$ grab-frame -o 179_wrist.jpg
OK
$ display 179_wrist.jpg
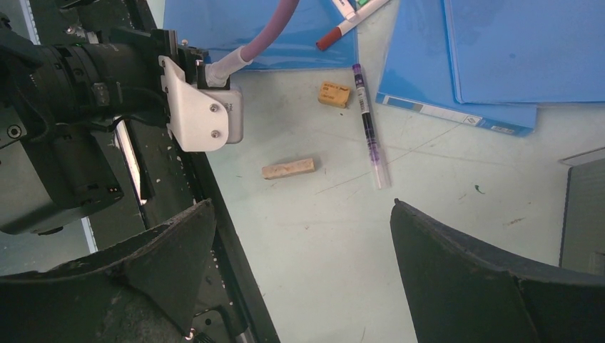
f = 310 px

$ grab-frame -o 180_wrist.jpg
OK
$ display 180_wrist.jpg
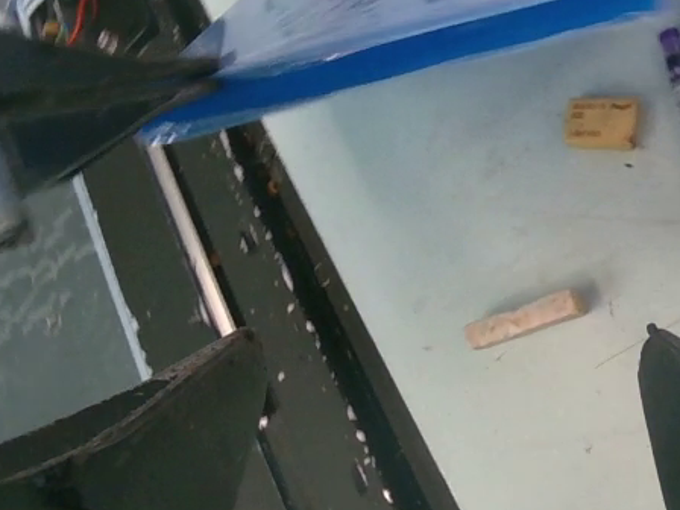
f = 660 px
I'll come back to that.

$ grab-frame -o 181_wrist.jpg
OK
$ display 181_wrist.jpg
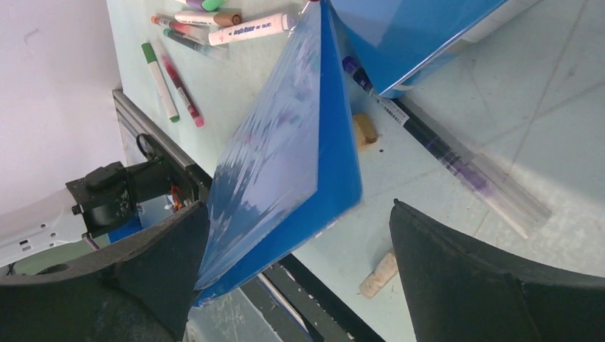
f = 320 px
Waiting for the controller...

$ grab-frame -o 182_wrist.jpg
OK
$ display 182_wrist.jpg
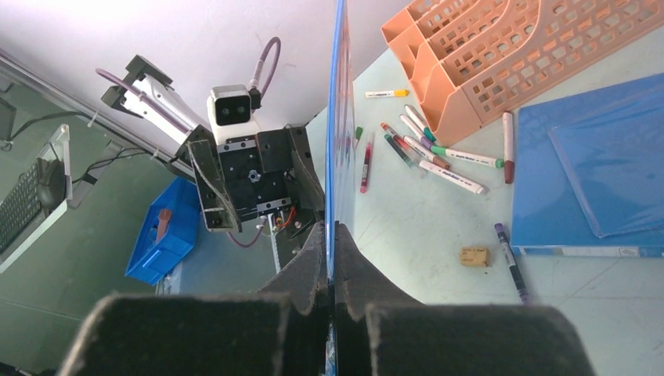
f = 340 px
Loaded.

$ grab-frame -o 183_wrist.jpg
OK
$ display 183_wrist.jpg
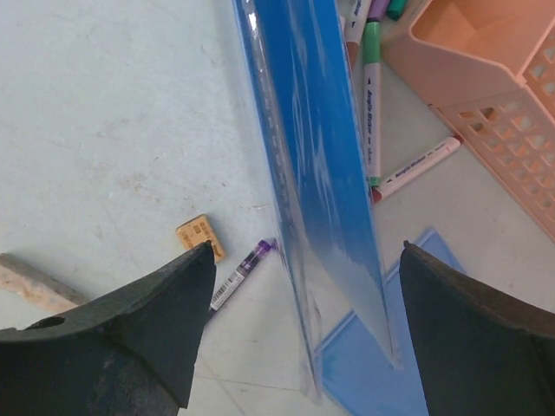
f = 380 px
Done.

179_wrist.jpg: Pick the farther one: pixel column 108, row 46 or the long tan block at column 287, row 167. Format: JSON {"estimate": "long tan block at column 287, row 167"}
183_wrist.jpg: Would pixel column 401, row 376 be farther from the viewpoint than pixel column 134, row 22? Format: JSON {"estimate": true}
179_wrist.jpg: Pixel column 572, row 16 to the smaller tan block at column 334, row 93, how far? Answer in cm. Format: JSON {"estimate_cm": 26.8}
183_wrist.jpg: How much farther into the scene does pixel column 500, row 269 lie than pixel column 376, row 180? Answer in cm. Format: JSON {"estimate_cm": 5.3}
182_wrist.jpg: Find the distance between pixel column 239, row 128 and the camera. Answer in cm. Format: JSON {"estimate_cm": 40.9}
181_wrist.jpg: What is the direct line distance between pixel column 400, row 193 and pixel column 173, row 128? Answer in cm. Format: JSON {"estimate_cm": 39.7}
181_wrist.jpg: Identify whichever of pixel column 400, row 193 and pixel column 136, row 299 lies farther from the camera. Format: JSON {"estimate": "pixel column 400, row 193"}
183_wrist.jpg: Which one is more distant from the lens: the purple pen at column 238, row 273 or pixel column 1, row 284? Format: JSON {"estimate": "purple pen at column 238, row 273"}
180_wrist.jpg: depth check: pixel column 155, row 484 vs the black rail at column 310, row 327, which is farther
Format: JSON {"estimate": "black rail at column 310, row 327"}
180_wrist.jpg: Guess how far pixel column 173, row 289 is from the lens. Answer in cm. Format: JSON {"estimate_cm": 43.3}
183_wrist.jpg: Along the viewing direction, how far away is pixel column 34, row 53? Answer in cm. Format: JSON {"estimate_cm": 23.1}
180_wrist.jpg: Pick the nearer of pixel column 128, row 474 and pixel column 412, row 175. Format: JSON {"estimate": "pixel column 128, row 474"}
